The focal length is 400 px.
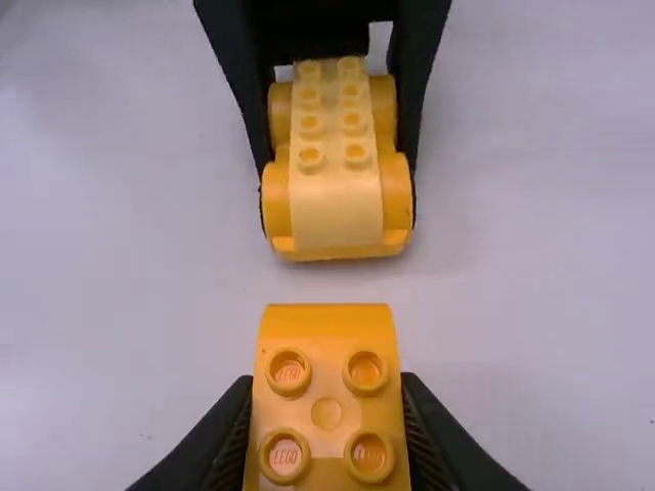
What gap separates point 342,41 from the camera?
19.4 cm

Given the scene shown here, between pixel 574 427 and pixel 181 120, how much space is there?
0.233 meters

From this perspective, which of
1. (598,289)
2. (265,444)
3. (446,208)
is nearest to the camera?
(265,444)

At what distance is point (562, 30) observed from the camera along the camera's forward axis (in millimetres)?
244

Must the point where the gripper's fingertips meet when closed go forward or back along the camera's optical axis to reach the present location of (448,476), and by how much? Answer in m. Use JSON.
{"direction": "back", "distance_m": 0.038}

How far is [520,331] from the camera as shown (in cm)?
14.2

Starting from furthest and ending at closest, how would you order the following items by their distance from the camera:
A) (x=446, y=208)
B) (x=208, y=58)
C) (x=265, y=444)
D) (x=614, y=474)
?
1. (x=208, y=58)
2. (x=446, y=208)
3. (x=614, y=474)
4. (x=265, y=444)

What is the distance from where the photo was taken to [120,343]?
155 millimetres

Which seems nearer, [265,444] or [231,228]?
[265,444]

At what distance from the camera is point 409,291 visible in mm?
155

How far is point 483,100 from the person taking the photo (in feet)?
0.702

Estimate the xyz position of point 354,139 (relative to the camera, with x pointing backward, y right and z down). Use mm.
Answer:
(-148, 10, -41)

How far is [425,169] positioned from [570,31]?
15.0 cm

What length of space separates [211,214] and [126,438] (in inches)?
3.83

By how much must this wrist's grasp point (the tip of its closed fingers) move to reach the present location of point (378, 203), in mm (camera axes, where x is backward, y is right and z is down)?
(-46, 17, -51)

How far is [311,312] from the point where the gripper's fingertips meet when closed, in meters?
0.021

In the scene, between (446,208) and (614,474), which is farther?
(446,208)

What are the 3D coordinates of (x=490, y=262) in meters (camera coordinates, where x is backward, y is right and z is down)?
(-0.159, 0.064, 0.005)

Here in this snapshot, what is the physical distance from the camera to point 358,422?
84 mm

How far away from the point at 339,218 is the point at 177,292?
76 mm

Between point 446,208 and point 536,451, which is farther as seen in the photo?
point 446,208

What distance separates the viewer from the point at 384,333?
0.311 ft

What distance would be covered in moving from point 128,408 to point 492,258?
5.79 inches

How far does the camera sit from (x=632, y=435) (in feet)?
0.395

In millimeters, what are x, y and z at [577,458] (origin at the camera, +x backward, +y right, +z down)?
(-118, 74, 62)

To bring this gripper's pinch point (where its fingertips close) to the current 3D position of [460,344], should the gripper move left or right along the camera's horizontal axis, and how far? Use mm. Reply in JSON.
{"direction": "right", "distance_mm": 46}

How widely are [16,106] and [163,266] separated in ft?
0.598
